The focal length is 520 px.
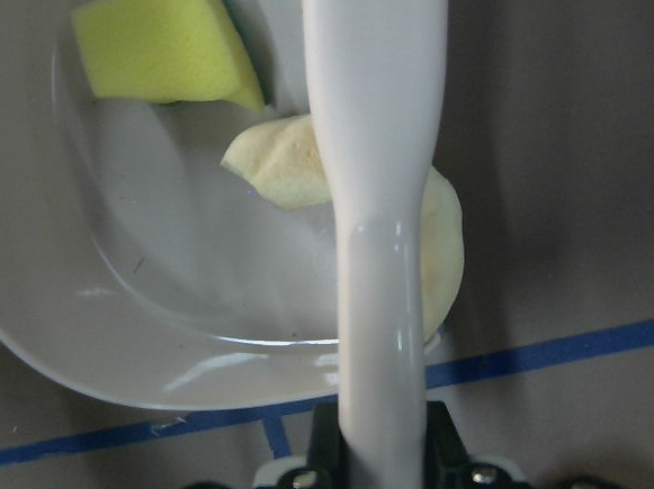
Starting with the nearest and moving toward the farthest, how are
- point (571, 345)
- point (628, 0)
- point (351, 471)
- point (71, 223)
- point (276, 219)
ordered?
1. point (351, 471)
2. point (628, 0)
3. point (571, 345)
4. point (276, 219)
5. point (71, 223)

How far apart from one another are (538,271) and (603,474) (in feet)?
0.276

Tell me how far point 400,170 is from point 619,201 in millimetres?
95

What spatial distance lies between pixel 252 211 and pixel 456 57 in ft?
0.336

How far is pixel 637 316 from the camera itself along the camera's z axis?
18.9 cm

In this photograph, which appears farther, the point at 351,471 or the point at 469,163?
the point at 469,163

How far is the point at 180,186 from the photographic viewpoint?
0.234m

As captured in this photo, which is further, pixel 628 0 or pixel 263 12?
pixel 263 12

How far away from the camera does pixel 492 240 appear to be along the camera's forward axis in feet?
0.658

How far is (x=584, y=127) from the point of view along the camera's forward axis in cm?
18.5

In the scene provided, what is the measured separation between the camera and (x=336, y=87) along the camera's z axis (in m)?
0.144

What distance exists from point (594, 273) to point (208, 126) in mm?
166

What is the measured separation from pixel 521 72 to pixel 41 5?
21.1cm

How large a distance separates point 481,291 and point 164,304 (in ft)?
0.464

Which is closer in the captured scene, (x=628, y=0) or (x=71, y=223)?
(x=628, y=0)

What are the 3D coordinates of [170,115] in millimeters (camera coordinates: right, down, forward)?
(-68, -57, 231)

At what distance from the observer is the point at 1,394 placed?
0.287m

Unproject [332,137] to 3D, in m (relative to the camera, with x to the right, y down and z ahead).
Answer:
(0.002, -0.030, 0.146)

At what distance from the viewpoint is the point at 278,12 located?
0.209 m

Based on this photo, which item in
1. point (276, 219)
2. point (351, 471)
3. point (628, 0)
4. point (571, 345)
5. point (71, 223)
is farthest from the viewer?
point (71, 223)

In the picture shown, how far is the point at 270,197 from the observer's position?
0.200 m

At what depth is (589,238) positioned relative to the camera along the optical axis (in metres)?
0.190

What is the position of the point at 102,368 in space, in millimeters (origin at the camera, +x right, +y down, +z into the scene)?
(-90, 50, 213)
